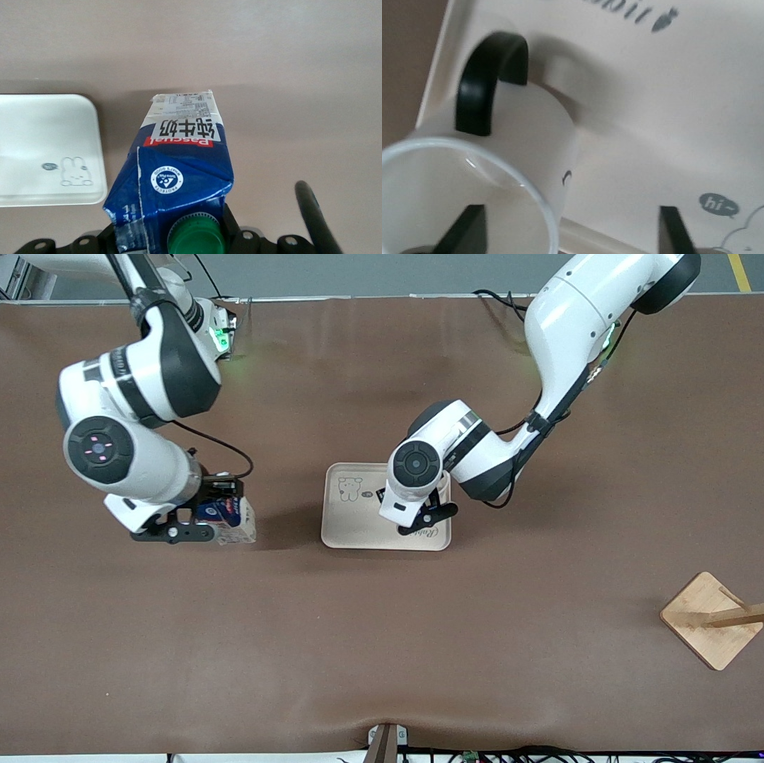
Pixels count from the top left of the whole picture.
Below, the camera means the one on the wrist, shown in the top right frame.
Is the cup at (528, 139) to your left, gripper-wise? Yes.
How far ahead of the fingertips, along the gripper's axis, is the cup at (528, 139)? 0.02 m.
